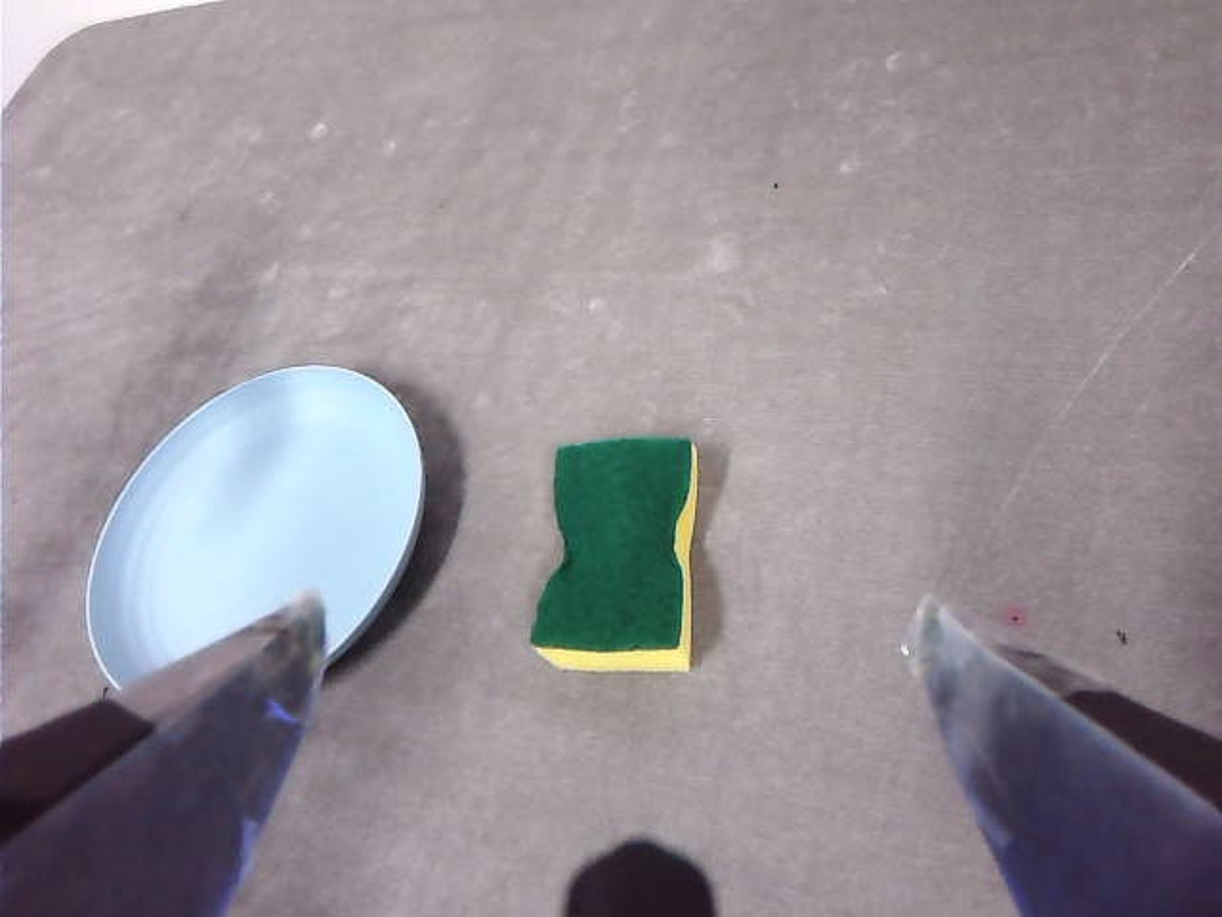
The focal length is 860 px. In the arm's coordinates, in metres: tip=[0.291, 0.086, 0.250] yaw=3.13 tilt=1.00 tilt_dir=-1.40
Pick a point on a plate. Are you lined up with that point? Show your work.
Plate: pixel (287, 491)
Spot straight below the gripper: (790, 876)
Offset right in the image ~ -0.262 m
Offset up in the image ~ 0.204 m
Image right, in the arm's axes = (cos(yaw), sin(yaw)) = (cos(3.13), sin(3.13)) = (-1.000, 0.012)
Image up, in the arm's axes = (-sin(yaw), cos(yaw)) = (-0.012, -1.000)
Move = offset right * image right + offset up * image up = -0.262 * (-1.000, 0.012) + 0.204 * (-0.012, -1.000) = (0.260, -0.207) m
Goal = tip + move = (0.291, 0.086) + (0.260, -0.207) = (0.551, -0.121) m
Distance to move = sqrt(0.260**2 + (-0.207)**2) = 0.332 m
Lined up (within 0.02 m)? 0.332 >= 0.02, so no
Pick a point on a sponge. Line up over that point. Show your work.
Sponge: pixel (613, 612)
Spot straight below the gripper: (790, 876)
Offset right in the image ~ -0.060 m
Offset up in the image ~ 0.095 m
Image right, in the arm's axes = (cos(yaw), sin(yaw)) = (cos(3.13), sin(3.13)) = (-1.000, 0.012)
Image up, in the arm's axes = (-sin(yaw), cos(yaw)) = (-0.012, -1.000)
Move = offset right * image right + offset up * image up = -0.060 * (-1.000, 0.012) + 0.095 * (-0.012, -1.000) = (0.059, -0.096) m
Goal = tip + move = (0.291, 0.086) + (0.059, -0.096) = (0.350, -0.010) m
Distance to move = sqrt(0.059**2 + (-0.096)**2) = 0.113 m
Lined up before moving (within 0.02 m)? 0.113 >= 0.02, so no
